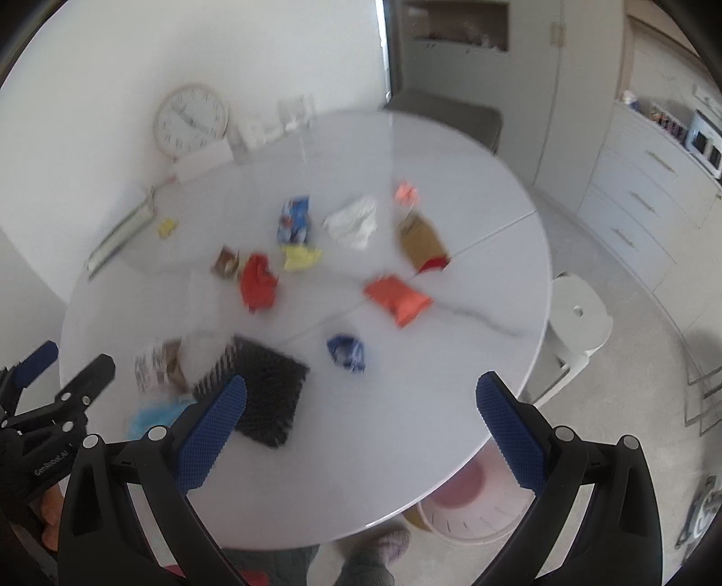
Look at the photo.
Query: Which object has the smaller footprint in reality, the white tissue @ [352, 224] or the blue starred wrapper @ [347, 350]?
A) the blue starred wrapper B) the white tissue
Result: A) the blue starred wrapper
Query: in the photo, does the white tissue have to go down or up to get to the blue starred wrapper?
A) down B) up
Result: A) down
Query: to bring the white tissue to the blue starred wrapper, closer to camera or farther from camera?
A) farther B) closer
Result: B) closer
